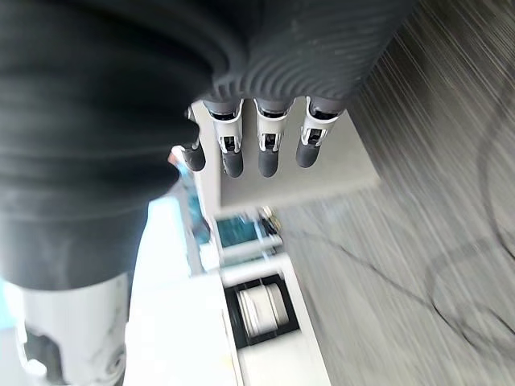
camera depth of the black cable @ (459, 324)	78 centimetres.
